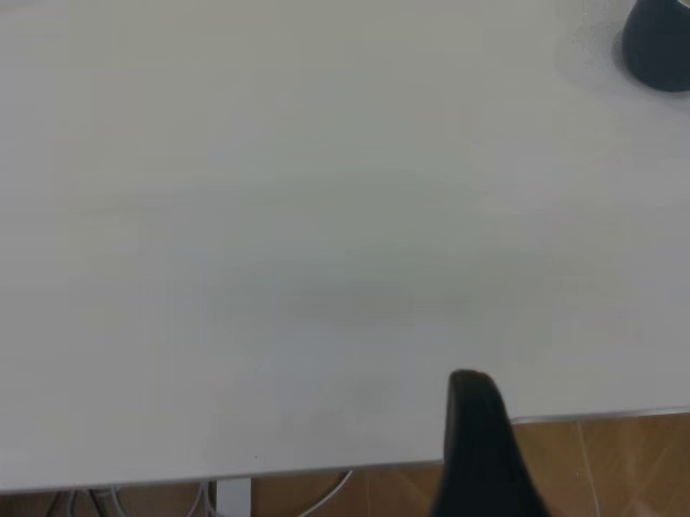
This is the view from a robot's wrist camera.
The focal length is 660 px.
can see the wood-toned floor = YES.
the spot at column 142, row 102 z distance from camera (inches) = 22.7
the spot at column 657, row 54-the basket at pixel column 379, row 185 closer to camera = Can't see any basket.
